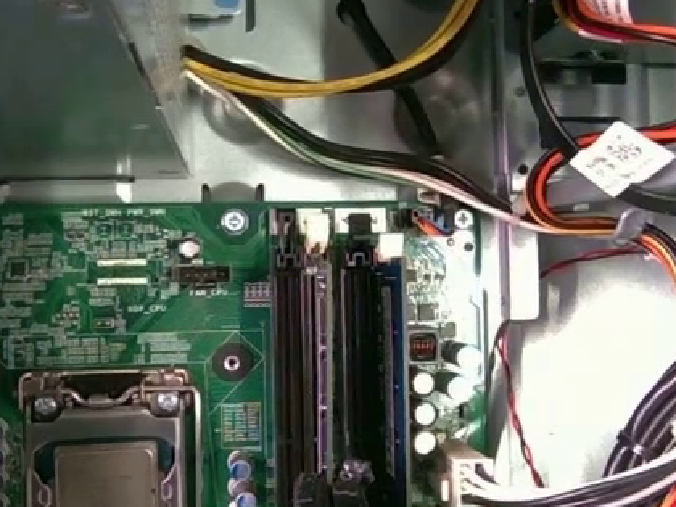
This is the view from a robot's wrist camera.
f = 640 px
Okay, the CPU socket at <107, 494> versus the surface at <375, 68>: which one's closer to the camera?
CPU socket at <107, 494>
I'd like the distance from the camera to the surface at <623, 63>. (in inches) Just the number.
8.8
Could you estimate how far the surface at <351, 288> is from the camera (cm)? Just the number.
19.3
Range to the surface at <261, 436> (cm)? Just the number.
19.6
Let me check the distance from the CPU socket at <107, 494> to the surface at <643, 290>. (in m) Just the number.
0.193
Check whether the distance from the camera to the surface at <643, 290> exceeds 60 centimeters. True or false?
False.
